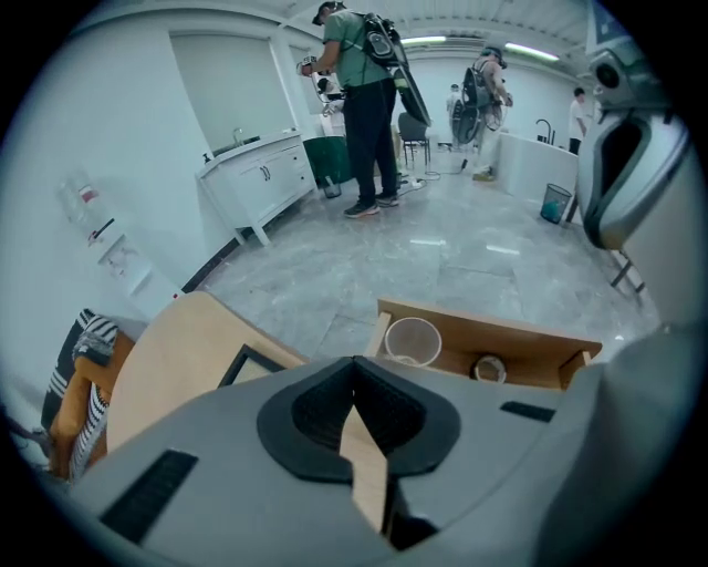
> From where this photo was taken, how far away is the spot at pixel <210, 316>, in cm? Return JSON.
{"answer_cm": 22.8}
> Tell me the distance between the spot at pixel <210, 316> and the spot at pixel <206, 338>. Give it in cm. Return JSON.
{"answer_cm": 4.5}
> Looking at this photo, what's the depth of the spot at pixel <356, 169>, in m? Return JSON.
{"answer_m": 1.114}
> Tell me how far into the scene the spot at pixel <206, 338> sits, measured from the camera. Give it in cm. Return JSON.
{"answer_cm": 19.7}
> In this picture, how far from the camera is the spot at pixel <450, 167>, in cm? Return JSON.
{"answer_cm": 193.1}
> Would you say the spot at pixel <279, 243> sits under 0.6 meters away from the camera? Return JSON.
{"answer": false}
